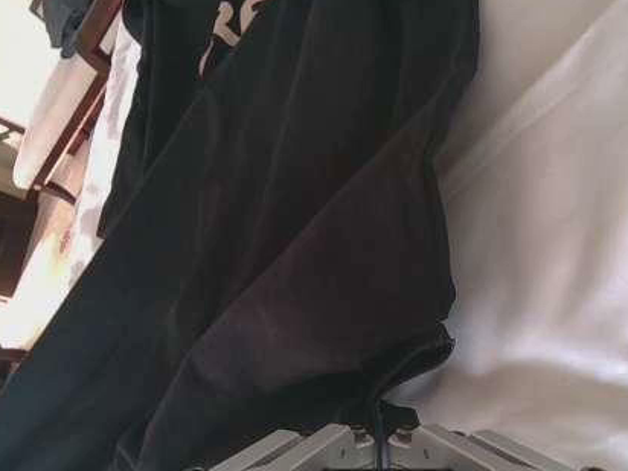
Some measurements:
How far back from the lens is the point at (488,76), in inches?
10.1 inches from the camera.
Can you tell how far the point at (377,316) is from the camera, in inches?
Maybe 8.5 inches.
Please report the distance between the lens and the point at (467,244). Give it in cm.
About 23.3 centimetres.
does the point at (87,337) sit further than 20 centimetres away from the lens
Yep.
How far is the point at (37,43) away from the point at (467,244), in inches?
~169.9 inches
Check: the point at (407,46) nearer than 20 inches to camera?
Yep.
